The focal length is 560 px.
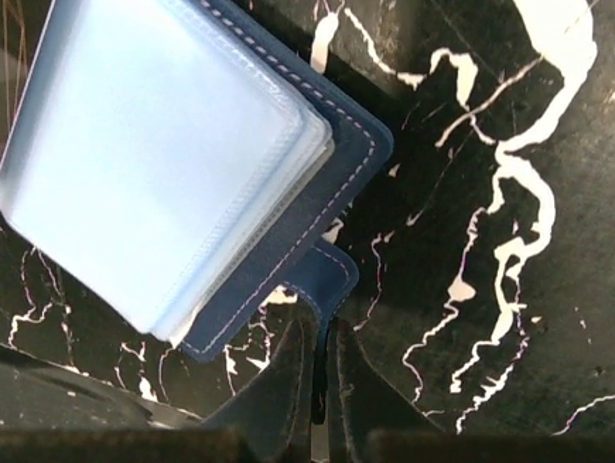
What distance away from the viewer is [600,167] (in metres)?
0.12

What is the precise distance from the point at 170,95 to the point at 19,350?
0.525 feet

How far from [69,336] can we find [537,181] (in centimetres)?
17.8

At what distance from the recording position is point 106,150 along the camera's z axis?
14.1cm

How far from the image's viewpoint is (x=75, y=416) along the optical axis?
0.845 ft

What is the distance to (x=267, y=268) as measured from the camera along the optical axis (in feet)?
0.51

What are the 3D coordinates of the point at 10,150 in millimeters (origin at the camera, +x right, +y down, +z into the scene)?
(-82, -22, 156)

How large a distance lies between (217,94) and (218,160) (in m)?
0.01

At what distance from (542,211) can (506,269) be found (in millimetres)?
19

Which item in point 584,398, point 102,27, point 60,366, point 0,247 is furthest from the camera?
point 60,366

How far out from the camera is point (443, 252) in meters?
0.14

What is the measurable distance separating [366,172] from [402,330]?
5.5 cm

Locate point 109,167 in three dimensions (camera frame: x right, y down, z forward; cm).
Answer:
(-5.0, -1.6, 14.4)

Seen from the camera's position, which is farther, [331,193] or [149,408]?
[149,408]

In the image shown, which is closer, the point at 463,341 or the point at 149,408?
the point at 463,341

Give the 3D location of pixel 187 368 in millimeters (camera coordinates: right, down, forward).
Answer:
(-44, 51, 205)

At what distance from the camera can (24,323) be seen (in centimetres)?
22.0

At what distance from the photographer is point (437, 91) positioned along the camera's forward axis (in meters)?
0.12

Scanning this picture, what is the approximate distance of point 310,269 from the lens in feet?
0.52

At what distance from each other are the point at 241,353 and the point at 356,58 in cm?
11.0

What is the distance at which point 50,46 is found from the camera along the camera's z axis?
13.4 centimetres

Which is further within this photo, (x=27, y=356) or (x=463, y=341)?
(x=27, y=356)

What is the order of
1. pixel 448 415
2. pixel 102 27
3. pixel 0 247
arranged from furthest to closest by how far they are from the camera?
1. pixel 0 247
2. pixel 448 415
3. pixel 102 27
